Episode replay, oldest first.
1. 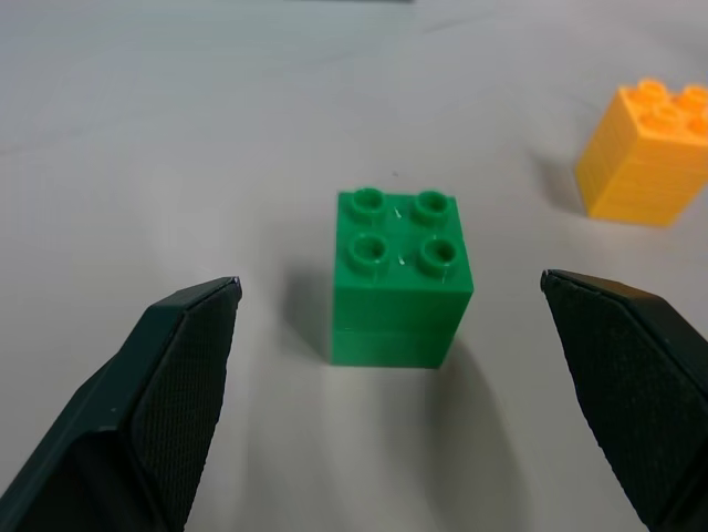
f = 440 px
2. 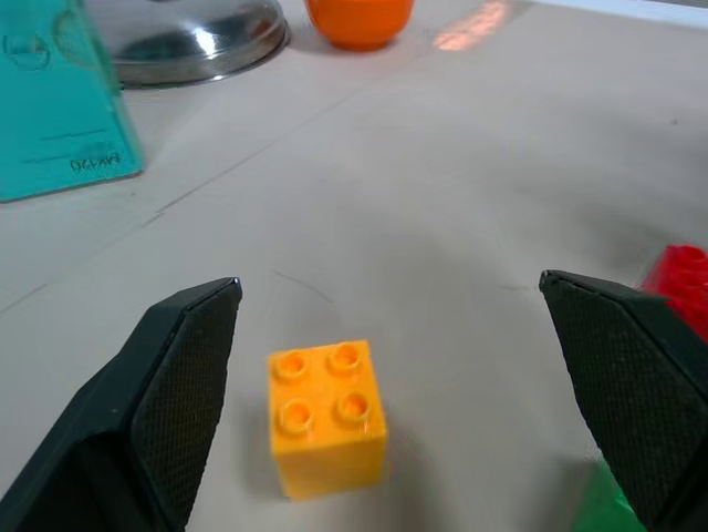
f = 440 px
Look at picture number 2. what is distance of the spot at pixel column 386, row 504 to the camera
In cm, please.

The distance from the camera to the spot at pixel column 386, row 504 is 13.7 centimetres.

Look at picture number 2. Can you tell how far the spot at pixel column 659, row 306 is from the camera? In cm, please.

In camera coordinates, the spot at pixel column 659, row 306 has a depth of 7.2 centimetres.

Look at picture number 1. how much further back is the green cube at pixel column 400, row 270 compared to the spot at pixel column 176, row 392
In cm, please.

Subtracting the depth of the spot at pixel column 176, row 392 from that of the green cube at pixel column 400, row 270 gives 3.6 centimetres.

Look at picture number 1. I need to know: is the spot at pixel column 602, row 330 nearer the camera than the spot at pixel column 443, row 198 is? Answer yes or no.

Yes.

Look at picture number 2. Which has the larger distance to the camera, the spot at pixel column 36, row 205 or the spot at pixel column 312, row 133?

For the spot at pixel column 36, row 205 versus the spot at pixel column 312, row 133, the deeper object is the spot at pixel column 312, row 133.

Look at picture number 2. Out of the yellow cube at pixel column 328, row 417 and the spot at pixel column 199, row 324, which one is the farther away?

From the camera's viewpoint, the farther of the yellow cube at pixel column 328, row 417 and the spot at pixel column 199, row 324 is the yellow cube at pixel column 328, row 417.

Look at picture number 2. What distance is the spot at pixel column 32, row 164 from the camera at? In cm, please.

Looking through the camera, the spot at pixel column 32, row 164 is about 23.1 centimetres away.

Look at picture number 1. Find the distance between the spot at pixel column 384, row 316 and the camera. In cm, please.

Looking through the camera, the spot at pixel column 384, row 316 is about 10.6 centimetres away.

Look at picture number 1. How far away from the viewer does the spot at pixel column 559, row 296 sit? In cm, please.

Relative to the camera, the spot at pixel column 559, row 296 sits at a depth of 9.4 centimetres.

